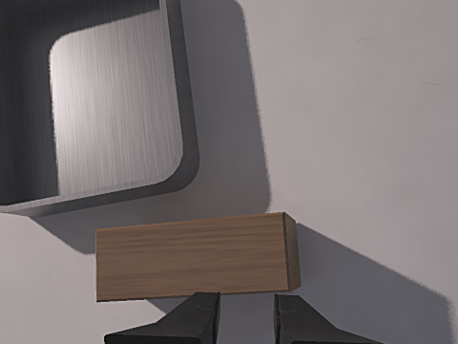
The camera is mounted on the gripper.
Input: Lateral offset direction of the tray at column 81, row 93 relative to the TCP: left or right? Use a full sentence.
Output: The lateral correction needed for the tray is to the left.
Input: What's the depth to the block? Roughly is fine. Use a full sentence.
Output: The block has a depth from the camera of 26 cm.
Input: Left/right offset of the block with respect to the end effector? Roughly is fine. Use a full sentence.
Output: The horizontal offset in the image from the tool tip to the block is 3 cm left.
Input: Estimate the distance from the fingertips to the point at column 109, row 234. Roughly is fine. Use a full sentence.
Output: The gap between the jaw tips and the point at column 109, row 234 is about 15 cm.
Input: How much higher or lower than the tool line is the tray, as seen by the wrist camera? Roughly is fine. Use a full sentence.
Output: In the gripper's frame, the tray sits relative to its pointing line, up or down, at 4 cm up.
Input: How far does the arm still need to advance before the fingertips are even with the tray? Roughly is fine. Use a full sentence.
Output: Along where the gripper points, the separation between its tips and the tray is 23 cm.
